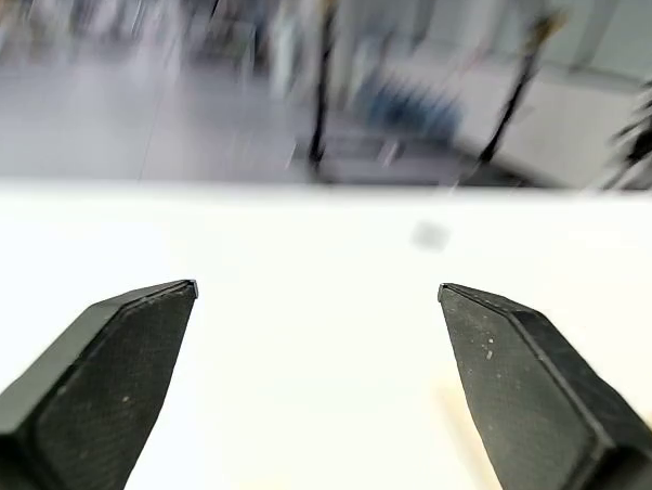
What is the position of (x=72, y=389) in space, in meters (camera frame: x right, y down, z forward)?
(-0.041, 0.024, 0.052)

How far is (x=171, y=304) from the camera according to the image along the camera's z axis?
8.3 cm

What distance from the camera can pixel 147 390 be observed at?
0.235ft

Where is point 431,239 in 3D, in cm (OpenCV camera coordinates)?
(15.2, -0.8, 47.3)

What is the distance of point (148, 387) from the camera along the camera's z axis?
0.237 ft

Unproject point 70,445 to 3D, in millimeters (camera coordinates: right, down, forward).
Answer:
(-41, 32, 51)

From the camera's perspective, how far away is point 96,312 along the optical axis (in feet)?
0.216

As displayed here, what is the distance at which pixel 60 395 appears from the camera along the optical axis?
0.164 ft

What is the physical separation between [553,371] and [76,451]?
0.264 feet

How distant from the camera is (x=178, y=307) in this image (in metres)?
0.086

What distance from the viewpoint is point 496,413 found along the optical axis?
0.067 m

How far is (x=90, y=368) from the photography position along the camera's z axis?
0.184ft

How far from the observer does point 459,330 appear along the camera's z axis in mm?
86
